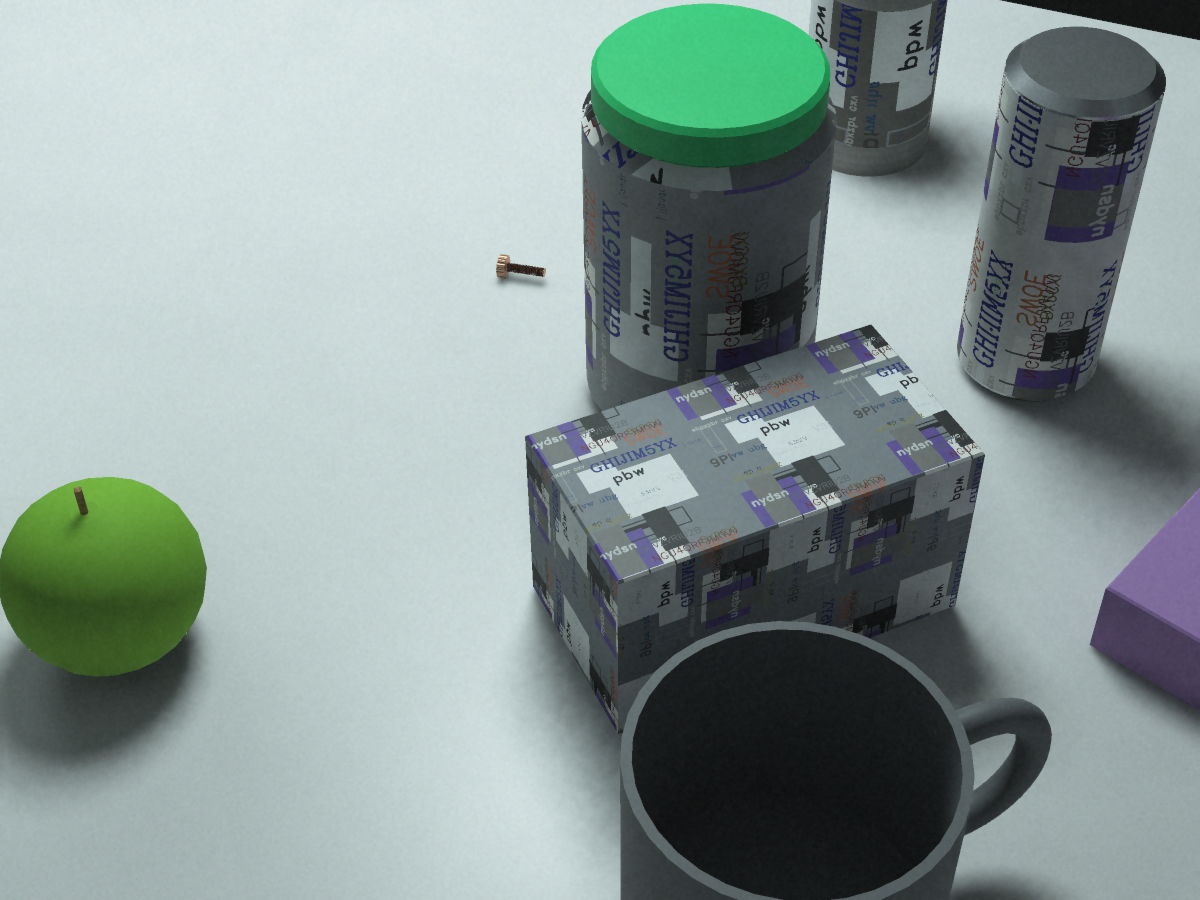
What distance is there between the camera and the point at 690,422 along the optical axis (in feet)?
1.858

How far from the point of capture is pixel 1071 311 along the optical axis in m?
0.643

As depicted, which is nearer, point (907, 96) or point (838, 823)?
point (838, 823)

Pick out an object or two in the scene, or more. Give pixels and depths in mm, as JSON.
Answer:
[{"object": "box", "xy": [750, 509], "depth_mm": 539}, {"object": "jar", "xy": [702, 196], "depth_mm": 574}]

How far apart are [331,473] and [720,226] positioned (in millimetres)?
175

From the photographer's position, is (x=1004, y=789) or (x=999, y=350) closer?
(x=1004, y=789)

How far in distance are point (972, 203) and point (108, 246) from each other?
365 millimetres

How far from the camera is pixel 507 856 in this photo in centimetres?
53.9

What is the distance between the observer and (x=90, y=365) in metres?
0.698

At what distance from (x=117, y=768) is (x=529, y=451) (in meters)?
0.163

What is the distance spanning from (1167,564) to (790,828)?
0.153 metres

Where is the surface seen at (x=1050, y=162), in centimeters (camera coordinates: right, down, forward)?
(15.1, -9.6, 60.1)

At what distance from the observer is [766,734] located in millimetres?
530

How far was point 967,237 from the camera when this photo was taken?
750 millimetres

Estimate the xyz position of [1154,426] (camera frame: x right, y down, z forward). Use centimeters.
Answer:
(20.6, -0.9, 66.8)

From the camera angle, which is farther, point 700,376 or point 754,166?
point 700,376

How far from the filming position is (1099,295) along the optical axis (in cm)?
64.3

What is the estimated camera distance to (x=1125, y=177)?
0.606 m
